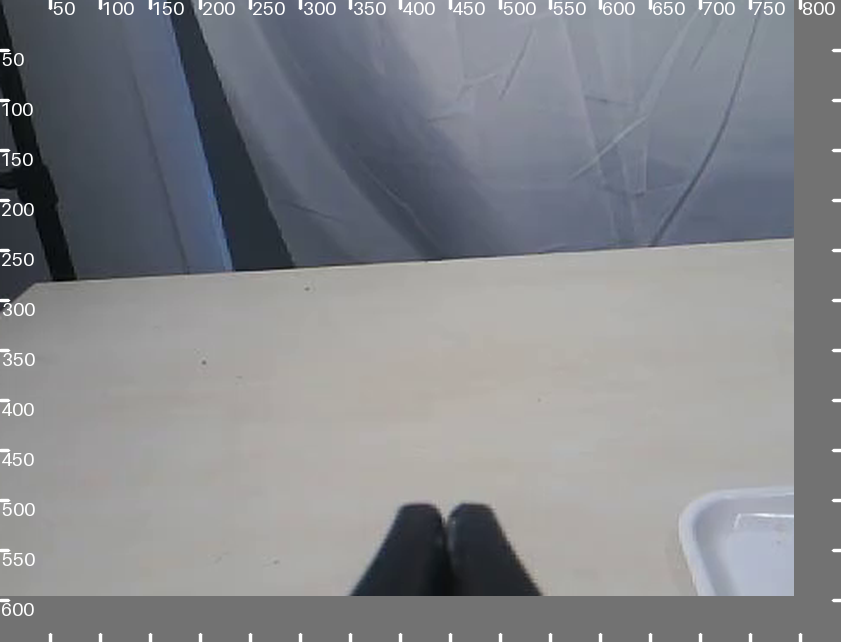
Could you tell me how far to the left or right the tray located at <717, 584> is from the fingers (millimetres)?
right: 113 millimetres
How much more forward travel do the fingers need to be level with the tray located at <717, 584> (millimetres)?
approx. 191 millimetres
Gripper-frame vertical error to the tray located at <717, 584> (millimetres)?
down: 146 millimetres
